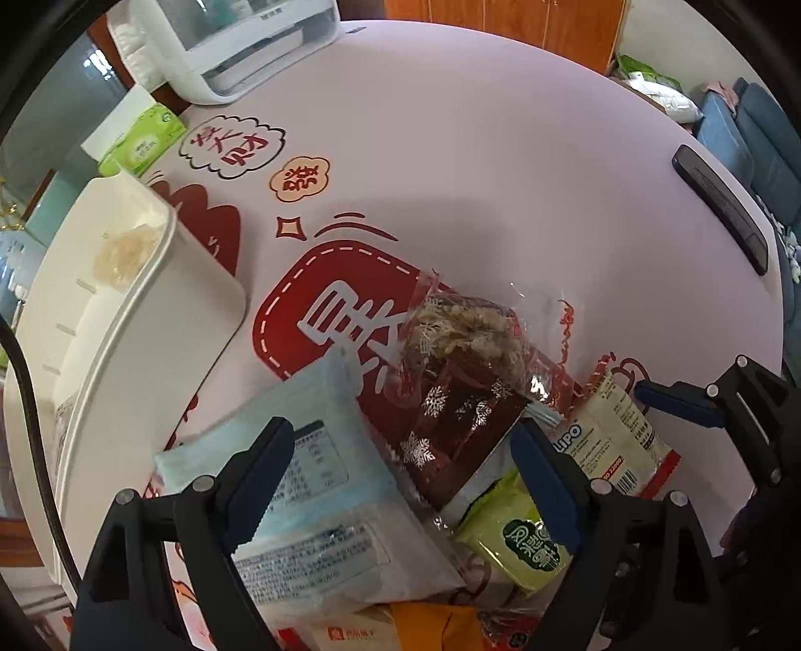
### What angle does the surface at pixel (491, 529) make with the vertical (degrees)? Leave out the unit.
86

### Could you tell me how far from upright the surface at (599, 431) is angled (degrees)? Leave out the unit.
88

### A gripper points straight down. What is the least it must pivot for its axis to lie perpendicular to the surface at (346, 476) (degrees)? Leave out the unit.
14

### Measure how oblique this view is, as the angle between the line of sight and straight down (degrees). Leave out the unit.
19

